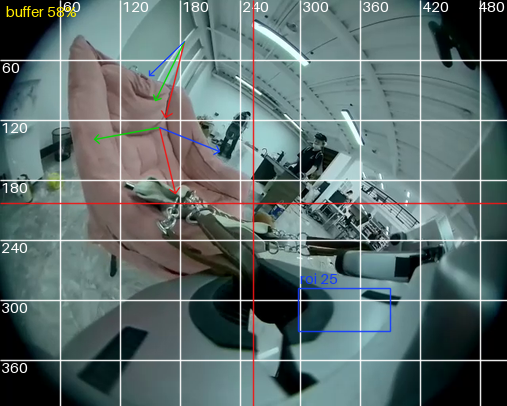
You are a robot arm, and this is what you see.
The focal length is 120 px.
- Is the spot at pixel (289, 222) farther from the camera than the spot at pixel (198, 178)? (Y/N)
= Y
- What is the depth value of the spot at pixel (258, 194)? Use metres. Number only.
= 2.37
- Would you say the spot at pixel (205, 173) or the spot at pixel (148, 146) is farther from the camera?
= spot at pixel (205, 173)
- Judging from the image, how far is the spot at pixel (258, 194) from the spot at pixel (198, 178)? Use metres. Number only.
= 1.82
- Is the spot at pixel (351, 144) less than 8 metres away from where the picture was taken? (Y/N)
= Y
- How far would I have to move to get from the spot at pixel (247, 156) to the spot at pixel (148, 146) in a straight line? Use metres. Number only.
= 2.74
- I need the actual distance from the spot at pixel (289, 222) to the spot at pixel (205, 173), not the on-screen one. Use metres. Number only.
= 1.96
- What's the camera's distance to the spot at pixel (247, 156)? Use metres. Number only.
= 2.91
